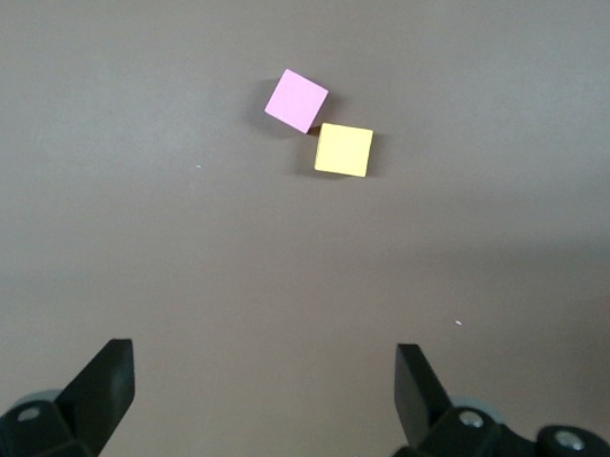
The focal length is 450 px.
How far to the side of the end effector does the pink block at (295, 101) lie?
0.5 inches to the right
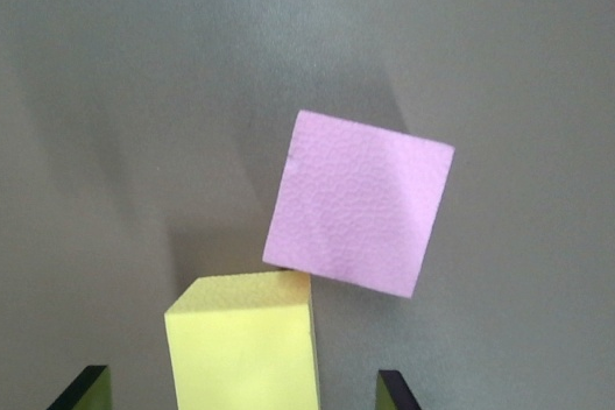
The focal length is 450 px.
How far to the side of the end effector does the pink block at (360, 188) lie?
1.7 inches to the right
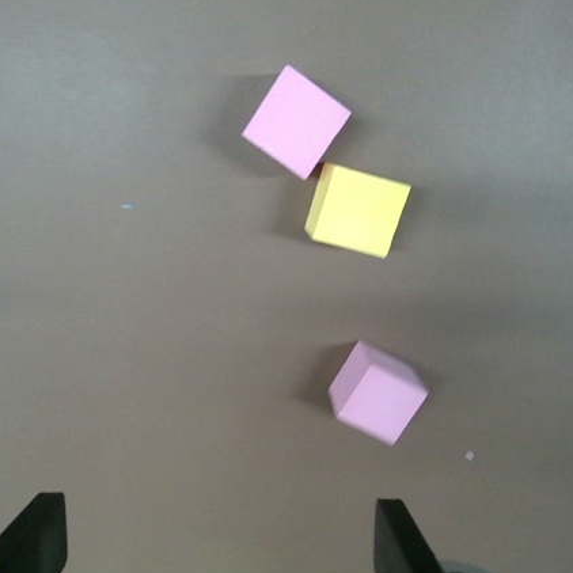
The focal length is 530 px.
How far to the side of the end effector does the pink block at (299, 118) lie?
1.7 inches to the right
